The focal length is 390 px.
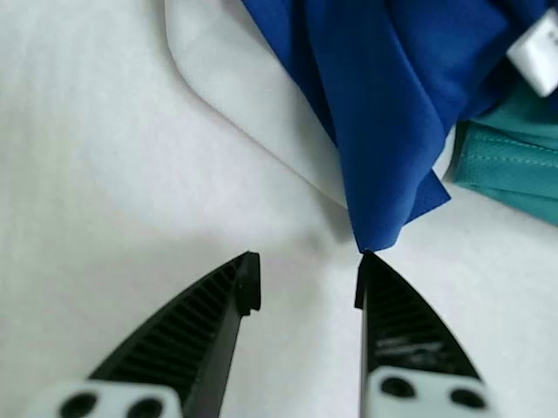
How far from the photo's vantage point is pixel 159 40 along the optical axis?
0.15 meters

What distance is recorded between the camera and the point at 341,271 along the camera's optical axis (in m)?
0.14

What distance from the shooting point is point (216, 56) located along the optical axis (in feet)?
0.50

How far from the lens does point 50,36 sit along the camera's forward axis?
154 millimetres

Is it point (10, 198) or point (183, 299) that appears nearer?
point (183, 299)

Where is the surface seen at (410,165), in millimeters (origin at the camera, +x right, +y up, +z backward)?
(41, 13, -123)

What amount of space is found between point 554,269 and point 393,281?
7.4 cm

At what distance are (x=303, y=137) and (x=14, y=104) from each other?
11.1cm

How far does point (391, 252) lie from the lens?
14.3cm

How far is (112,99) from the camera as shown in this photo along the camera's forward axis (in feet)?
0.49

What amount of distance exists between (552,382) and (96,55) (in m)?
0.21

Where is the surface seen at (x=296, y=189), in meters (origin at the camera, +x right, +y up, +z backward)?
(0.007, 0.007, -0.146)

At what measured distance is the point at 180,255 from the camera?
0.467 ft

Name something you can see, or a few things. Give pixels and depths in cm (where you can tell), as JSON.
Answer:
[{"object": "white shirt", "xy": [235, 78], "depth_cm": 15.2}, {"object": "blue shirt", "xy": [384, 113]}]

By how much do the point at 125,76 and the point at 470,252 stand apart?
0.475ft

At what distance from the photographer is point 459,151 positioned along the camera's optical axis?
0.15 meters

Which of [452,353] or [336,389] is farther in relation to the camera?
[336,389]

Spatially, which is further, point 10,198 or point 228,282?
point 10,198
